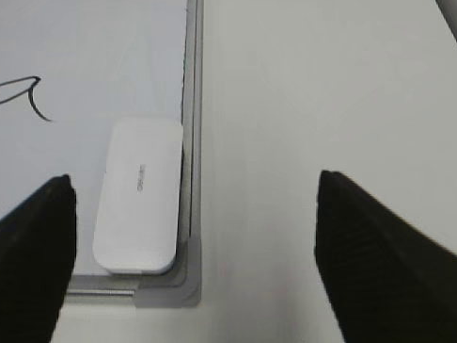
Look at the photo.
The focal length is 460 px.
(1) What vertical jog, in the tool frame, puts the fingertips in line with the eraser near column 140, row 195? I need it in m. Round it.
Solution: 0.13 meters down
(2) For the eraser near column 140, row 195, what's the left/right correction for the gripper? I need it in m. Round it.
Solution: 0.04 meters left
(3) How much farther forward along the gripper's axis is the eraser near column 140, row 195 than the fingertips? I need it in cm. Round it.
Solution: 19 centimeters
